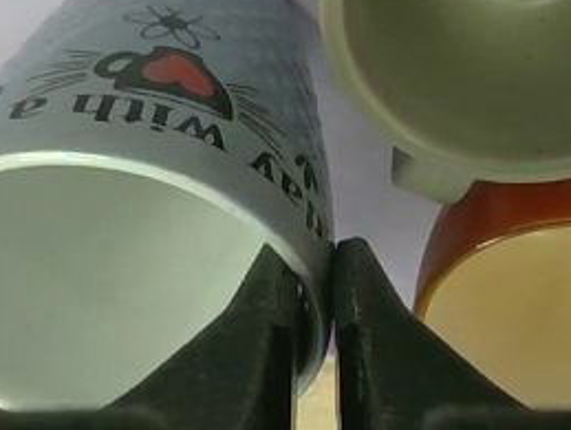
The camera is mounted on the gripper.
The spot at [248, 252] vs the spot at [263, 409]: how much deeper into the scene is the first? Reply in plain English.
Around 9.6 centimeters, I think.
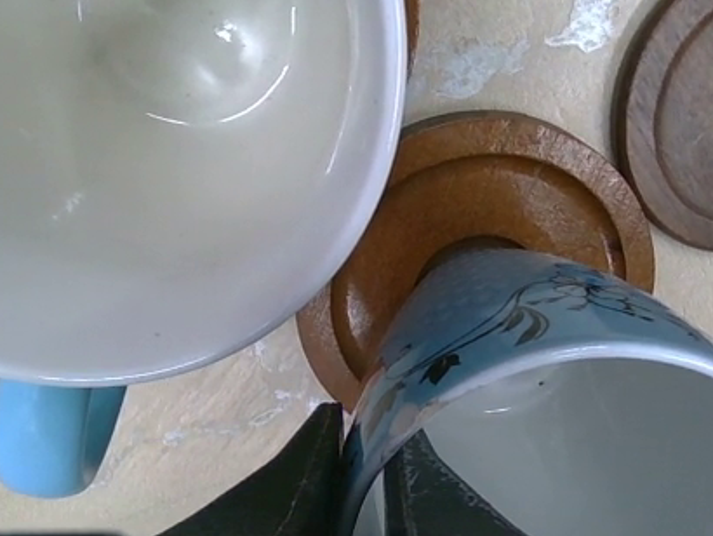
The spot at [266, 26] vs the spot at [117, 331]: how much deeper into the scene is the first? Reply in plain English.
Around 7.7 centimeters, I think.
